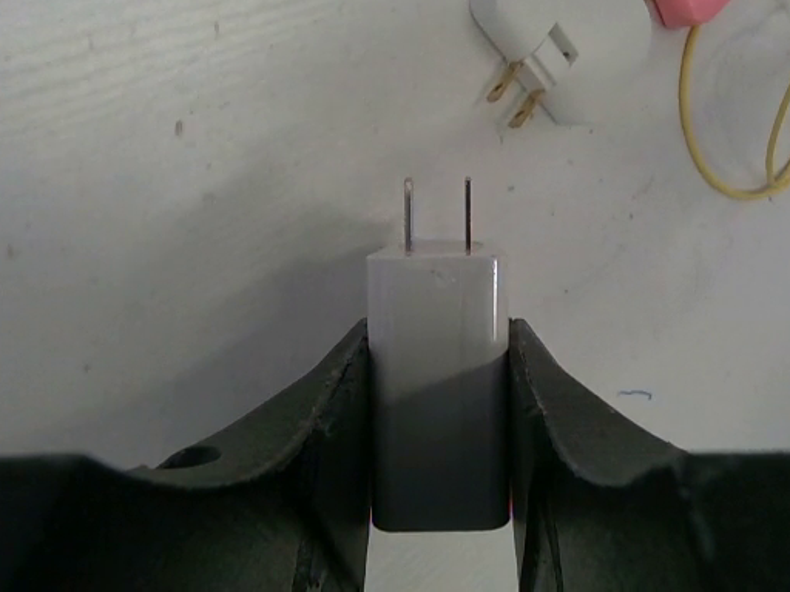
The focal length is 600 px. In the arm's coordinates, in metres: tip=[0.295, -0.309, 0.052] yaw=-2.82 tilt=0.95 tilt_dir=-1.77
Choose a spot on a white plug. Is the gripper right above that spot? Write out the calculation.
White plug: at (557, 5)
Spot straight below the gripper: (371, 299)
Gap right in the picture ≈ 0.060 m
Gap up in the picture ≈ 0.095 m
Picture right, in the arm's axes = (cos(yaw), sin(yaw)) = (cos(-2.82), sin(-2.82)) = (-0.949, -0.316)
Picture up, in the arm's axes = (-sin(yaw), cos(yaw)) = (0.316, -0.949)
Move = gap right × picture right + gap up × picture up = 0.060 × (-0.949, -0.316) + 0.095 × (0.316, -0.949) = (-0.027, -0.109) m
Target = tip + move = (0.295, -0.309) + (-0.027, -0.109) = (0.268, -0.418) m
Distance to move = √((-0.027)² + (-0.109)²) = 0.112 m
Lined up (within 0.02 m)? 0.112 ≥ 0.02, so no
